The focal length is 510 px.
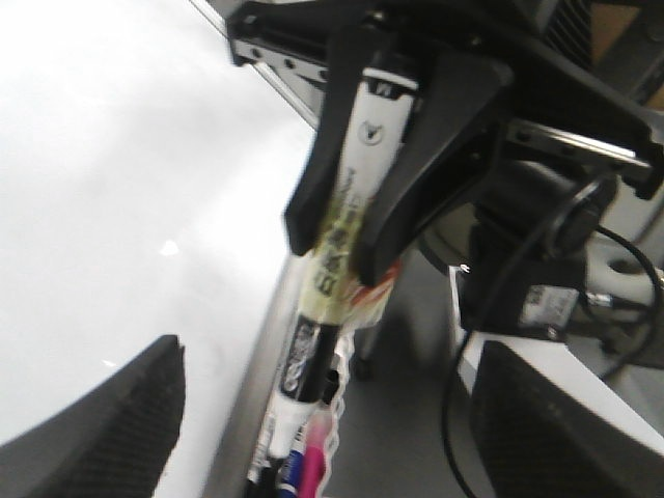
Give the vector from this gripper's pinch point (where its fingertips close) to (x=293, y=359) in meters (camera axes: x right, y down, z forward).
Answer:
(-0.013, 0.010, 0.051)

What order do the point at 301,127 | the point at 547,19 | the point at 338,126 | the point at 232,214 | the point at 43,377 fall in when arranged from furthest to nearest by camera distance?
1. the point at 301,127
2. the point at 232,214
3. the point at 43,377
4. the point at 547,19
5. the point at 338,126

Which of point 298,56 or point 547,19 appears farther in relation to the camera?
point 298,56

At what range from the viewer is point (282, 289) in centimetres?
34.8

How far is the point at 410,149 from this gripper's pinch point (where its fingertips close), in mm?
73

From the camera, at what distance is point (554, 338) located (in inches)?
18.56

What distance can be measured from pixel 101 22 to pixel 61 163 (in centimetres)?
13.1

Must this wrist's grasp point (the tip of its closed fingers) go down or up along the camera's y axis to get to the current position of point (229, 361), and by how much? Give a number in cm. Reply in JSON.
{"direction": "down", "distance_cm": 4.1}

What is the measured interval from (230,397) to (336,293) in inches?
5.60

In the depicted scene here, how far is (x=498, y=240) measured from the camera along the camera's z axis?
17.01 inches

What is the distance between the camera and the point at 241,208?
1.192 ft

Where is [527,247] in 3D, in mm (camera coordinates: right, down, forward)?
(157, 16, 415)

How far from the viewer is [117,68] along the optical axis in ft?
1.096

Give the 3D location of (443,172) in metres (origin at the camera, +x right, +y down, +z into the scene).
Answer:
(0.035, -0.018, 0.162)

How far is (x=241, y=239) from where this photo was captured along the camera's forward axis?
34.5cm

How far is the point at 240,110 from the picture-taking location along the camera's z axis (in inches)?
16.89

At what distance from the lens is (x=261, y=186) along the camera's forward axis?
1.307 feet

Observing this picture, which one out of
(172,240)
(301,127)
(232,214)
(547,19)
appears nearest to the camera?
(547,19)

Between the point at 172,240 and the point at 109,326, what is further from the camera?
the point at 172,240

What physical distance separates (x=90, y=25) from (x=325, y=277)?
27.4cm

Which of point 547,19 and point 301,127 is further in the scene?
point 301,127

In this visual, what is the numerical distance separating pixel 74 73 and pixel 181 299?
148 mm

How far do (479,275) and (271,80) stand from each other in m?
0.271

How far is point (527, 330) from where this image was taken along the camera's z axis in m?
0.466

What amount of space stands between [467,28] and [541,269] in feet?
0.990

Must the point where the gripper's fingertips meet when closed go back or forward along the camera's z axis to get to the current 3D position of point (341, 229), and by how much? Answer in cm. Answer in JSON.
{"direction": "forward", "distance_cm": 4.1}

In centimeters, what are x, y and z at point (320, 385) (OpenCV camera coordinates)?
(-0.4, 5.2, 17.0)
